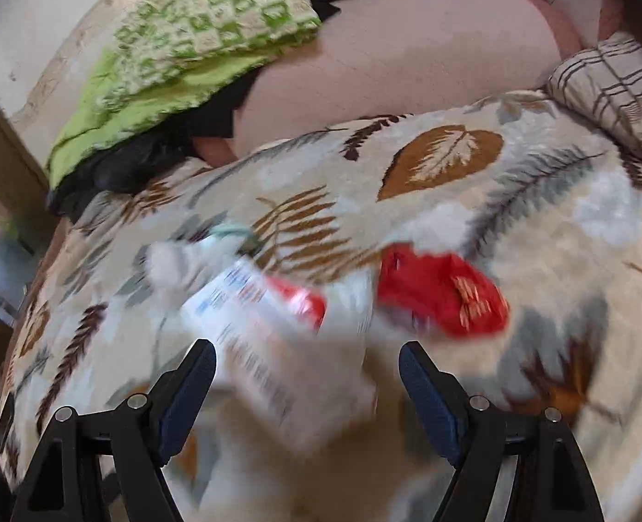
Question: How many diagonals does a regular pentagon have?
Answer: A regular pentagon has five diagonals.

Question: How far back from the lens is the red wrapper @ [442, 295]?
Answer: 142 mm

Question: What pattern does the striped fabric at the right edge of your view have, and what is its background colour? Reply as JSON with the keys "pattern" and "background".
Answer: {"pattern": "dark stripes", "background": "off-white"}

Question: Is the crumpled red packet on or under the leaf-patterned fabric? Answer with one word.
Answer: On

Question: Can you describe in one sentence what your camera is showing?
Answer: Two dark gripper fingers reach over a leaf-patterned cover where a blurry white package with printing and a crumpled red packet lie, with pink, green and black fabrics behind.

